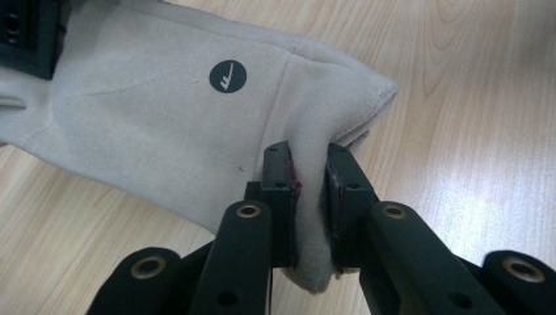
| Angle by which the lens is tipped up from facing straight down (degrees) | 26° |
